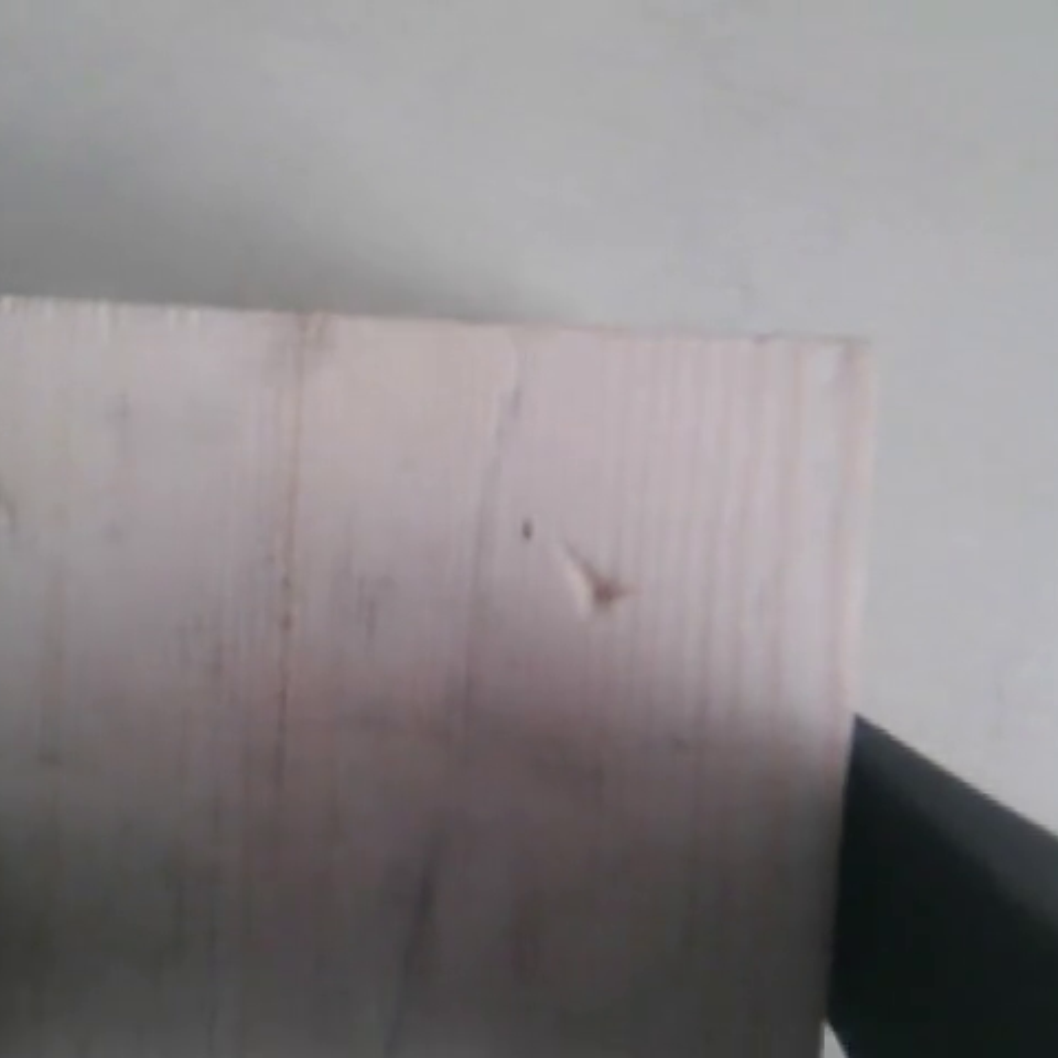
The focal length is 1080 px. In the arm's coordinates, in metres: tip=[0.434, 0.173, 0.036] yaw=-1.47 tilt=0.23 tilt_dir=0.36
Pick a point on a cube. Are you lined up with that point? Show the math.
Cube: at (417, 686)
Spot straight below the gripper: (395, 792)
Error right in the image ~ 0.002 m
Error up in the image ~ 0.019 m
Image right, in the arm's axes = (cos(yaw), sin(yaw)) = (cos(-1.47), sin(-1.47)) = (0.101, -0.995)
Image up, in the arm's axes = (-sin(yaw), cos(yaw)) = (0.995, 0.101)
Move = error right * image right + error up * image up = 0.002 * (0.101, -0.995) + 0.019 * (0.995, 0.101) = (0.019, 0.000) m
Goal = tip + move = (0.434, 0.173) + (0.019, 0.000) = (0.453, 0.173) m
Length of the move = sqrt(0.019**2 + 0.000**2) = 0.019 m
Lined up (within 0.02 m)? 0.019 < 0.02, so yes
